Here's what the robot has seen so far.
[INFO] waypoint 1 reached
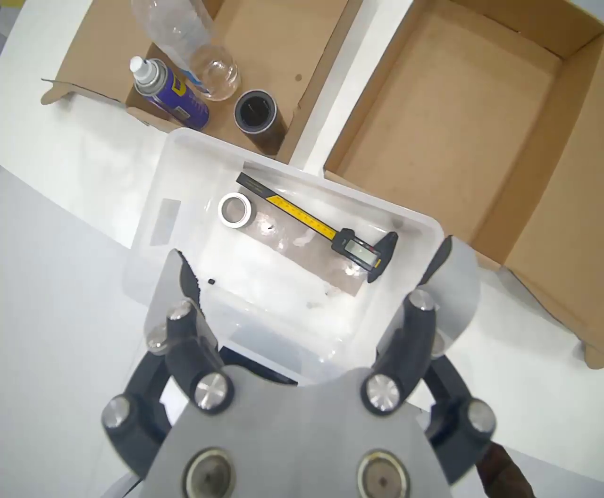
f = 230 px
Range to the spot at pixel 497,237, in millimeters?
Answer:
It's 251 millimetres away.
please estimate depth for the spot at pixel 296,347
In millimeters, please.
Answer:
320 millimetres or so.
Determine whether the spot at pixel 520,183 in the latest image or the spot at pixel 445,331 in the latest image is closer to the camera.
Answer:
The nearer one is the spot at pixel 445,331 in the latest image.
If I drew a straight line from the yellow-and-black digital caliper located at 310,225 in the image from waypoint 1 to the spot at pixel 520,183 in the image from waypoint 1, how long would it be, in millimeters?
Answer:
Approximately 256 millimetres.
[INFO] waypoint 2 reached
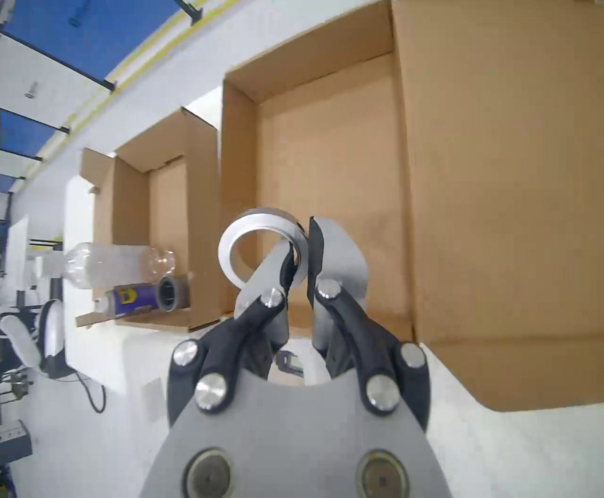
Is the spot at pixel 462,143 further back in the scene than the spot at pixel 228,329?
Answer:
Yes
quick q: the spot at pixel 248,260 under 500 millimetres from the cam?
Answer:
Yes
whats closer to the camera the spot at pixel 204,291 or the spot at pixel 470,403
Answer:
Looks like the spot at pixel 470,403.
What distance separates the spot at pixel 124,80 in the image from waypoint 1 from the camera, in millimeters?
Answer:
About 277 millimetres.
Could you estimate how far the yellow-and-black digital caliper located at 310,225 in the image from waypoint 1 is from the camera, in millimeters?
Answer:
Approximately 304 millimetres.
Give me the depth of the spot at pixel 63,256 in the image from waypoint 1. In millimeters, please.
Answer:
I'd estimate 1272 millimetres.
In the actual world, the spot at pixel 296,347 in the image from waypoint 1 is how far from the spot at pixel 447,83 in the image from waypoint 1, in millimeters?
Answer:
About 411 millimetres apart.
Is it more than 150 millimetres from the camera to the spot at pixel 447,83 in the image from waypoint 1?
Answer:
Yes
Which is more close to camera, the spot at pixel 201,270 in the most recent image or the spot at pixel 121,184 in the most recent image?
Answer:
The spot at pixel 201,270 in the most recent image is the nearer one.
